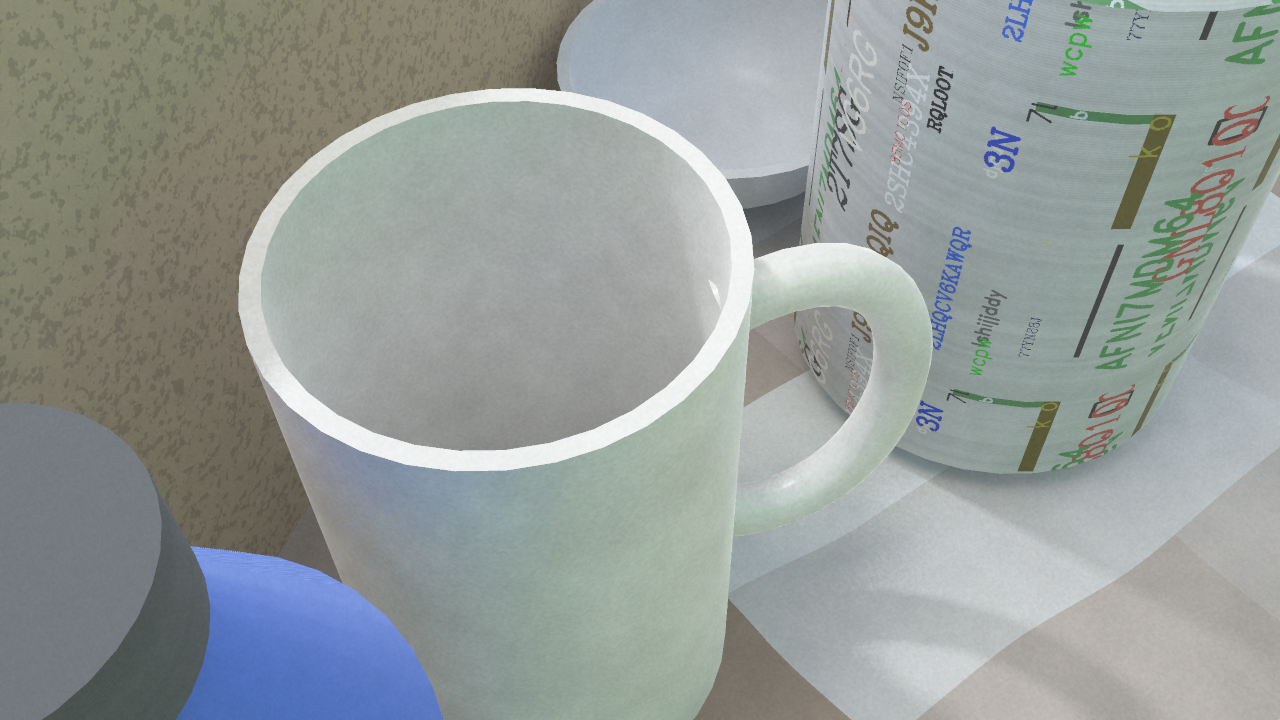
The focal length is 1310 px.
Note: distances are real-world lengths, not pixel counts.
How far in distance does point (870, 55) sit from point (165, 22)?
0.372 feet

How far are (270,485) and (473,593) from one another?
9.7cm

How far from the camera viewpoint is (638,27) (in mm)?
356

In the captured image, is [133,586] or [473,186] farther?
[473,186]

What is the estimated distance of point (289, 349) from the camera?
193mm

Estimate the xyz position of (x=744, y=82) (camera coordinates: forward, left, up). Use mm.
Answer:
(362, -29, 77)

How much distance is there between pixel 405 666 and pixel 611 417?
127 millimetres

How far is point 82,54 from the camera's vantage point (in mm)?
180

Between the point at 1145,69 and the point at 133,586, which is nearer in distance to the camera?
the point at 133,586

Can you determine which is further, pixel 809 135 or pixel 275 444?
pixel 809 135

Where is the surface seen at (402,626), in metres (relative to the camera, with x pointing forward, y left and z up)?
(0.202, 0.037, -0.041)

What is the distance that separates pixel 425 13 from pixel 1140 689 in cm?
19.8

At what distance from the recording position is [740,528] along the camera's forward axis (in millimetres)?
248

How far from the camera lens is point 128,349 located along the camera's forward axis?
0.21 m

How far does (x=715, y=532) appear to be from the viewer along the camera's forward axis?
0.21 metres

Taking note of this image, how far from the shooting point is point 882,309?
20.6 centimetres

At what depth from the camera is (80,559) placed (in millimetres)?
94
